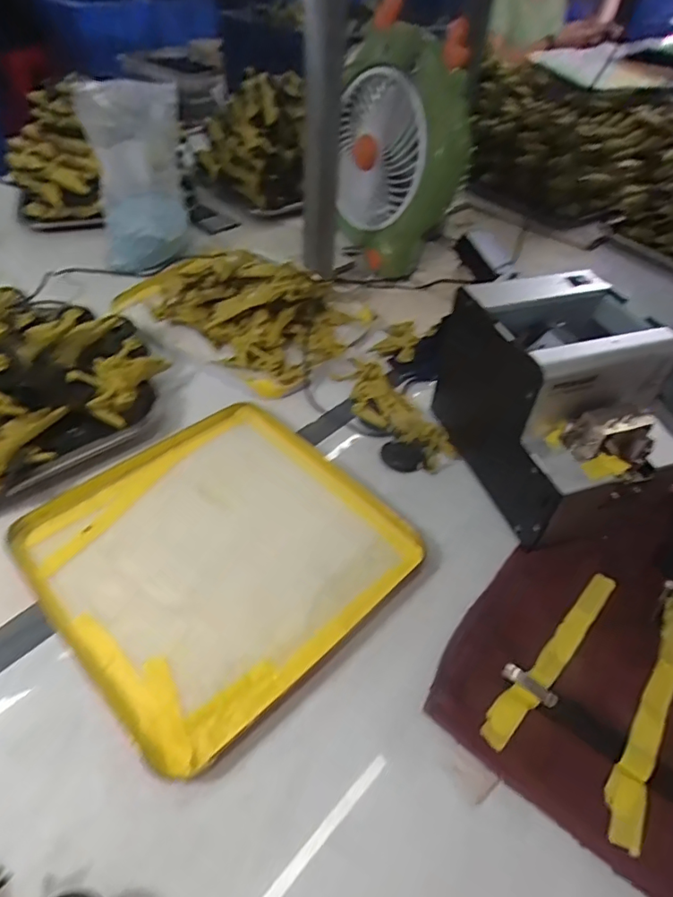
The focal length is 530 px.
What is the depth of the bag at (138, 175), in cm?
64.4
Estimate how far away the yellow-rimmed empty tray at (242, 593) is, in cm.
42.2
